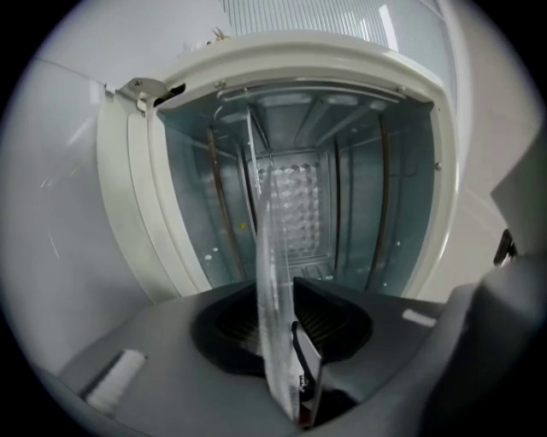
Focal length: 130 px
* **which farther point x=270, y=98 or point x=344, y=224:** Point x=344, y=224.
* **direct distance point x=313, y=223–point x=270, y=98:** 0.290 metres.
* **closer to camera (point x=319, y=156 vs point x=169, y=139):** Point x=169, y=139.
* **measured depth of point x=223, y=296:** 0.066 metres.
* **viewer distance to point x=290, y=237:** 0.339 metres.
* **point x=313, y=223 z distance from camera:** 0.325 metres.
